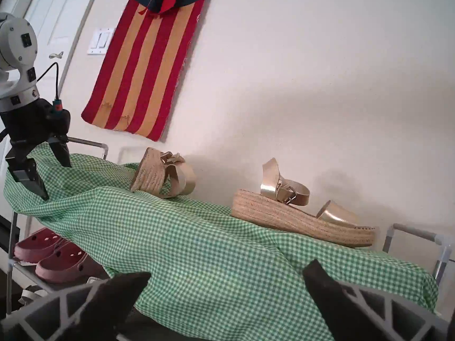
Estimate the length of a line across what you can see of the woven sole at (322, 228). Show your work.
True span: about 24.2 cm
Opposite edges: (232, 202), (373, 243)
Span in pixels = sqrt((373 - 232)^2 + (243 - 202)^2) = 147 px
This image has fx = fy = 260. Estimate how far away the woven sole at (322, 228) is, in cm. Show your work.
Depth = focal length * true span / span in pixels = 260 * 24.2 / 147 = 42.8 cm
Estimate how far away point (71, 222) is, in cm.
45.6
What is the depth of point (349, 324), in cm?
7.5
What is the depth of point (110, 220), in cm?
41.9
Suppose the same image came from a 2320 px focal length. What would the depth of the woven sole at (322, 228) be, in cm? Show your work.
Depth = focal length * true span / span in pixels = 2320 * 24.2 / 147 = 381.9 cm
